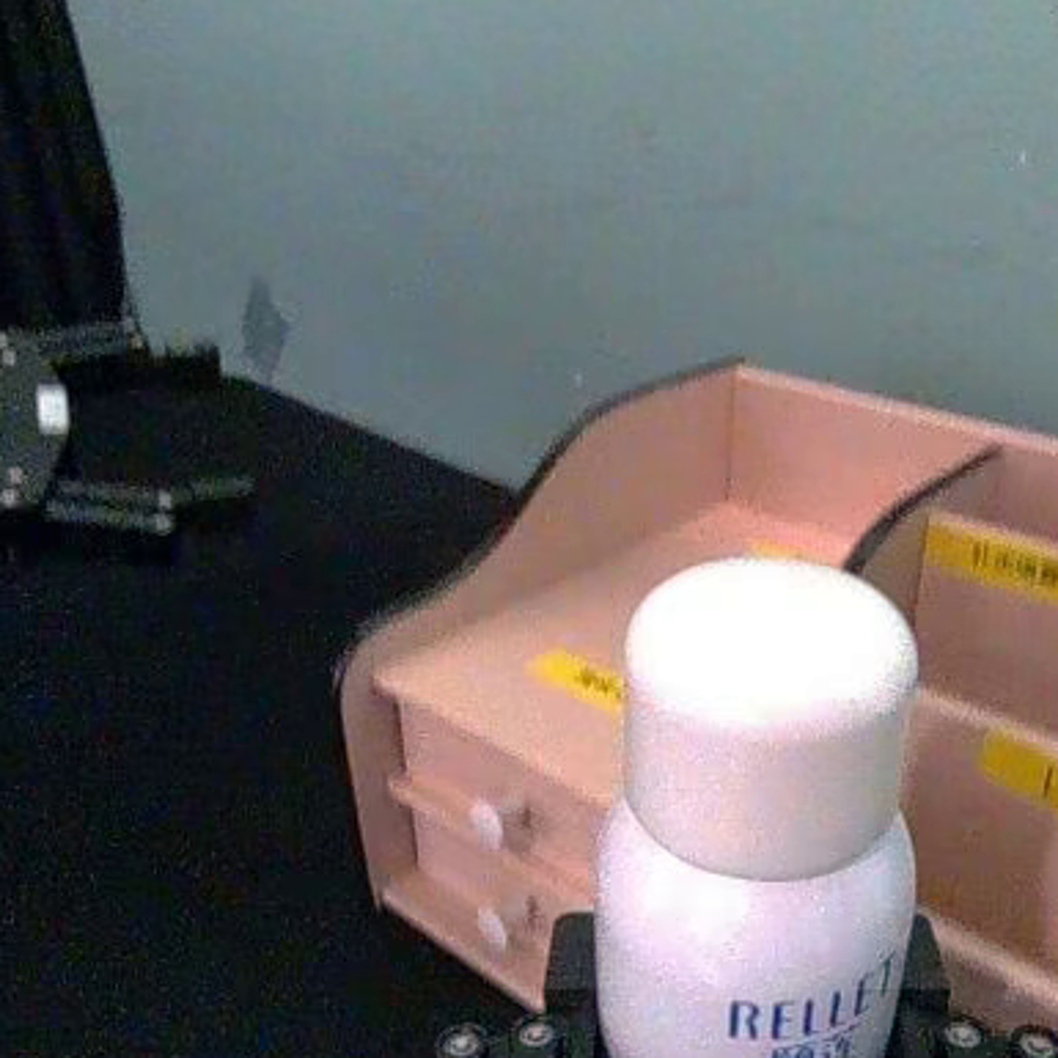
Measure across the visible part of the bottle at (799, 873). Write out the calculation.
Real span ≈ 3.9 cm
Endpoints: (597, 871), (913, 875)
Span in pixels = √((913 - 597)² + (875 - 871)²) = 316 px
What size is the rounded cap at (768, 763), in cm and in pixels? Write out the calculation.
Real span ≈ 3.6 cm
Endpoints: (765, 878), (775, 562)
Span in pixels = √((775 - 765)² + (878 - 562)²) = 316 px
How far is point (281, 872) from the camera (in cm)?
35.7
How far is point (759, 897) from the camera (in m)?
0.12
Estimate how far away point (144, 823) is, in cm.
37.6
